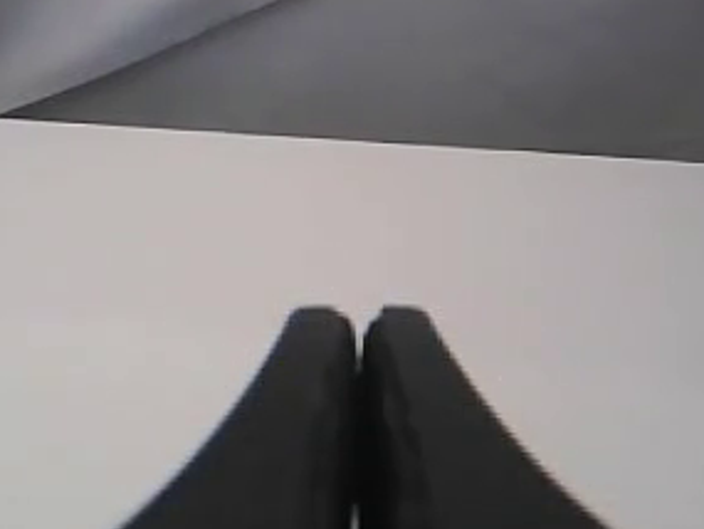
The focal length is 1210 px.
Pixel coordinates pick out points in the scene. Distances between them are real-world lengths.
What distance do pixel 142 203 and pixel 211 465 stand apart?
0.588 m

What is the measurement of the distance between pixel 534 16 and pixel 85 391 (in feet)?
1.844

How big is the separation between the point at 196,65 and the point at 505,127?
0.845 ft

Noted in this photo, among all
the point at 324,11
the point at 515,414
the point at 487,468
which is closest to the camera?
the point at 487,468

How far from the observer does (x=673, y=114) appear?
3.224ft

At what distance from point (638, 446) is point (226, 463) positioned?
0.403m

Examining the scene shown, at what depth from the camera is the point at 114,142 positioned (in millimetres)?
742

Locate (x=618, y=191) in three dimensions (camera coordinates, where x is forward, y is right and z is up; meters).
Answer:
(0.661, 0.144, 0.040)

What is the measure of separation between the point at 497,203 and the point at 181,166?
7.35 inches

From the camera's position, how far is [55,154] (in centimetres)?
73.1

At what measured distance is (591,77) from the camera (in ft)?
3.184

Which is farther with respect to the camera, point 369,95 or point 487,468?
point 369,95

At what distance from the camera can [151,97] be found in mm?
991

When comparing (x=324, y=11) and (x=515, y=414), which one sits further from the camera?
(x=324, y=11)

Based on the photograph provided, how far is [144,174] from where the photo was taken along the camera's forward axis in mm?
700

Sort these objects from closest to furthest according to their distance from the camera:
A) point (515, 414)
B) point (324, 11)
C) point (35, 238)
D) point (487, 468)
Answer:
point (487, 468), point (515, 414), point (35, 238), point (324, 11)

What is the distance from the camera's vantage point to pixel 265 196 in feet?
2.194

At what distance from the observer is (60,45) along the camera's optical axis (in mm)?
966

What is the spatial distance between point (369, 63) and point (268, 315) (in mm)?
454

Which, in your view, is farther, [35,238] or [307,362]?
[35,238]

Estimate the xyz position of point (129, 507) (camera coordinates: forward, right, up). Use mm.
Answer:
(448, -79, -86)

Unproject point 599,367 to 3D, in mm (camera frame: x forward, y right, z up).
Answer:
(516, 103, -42)

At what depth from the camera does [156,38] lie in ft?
3.151
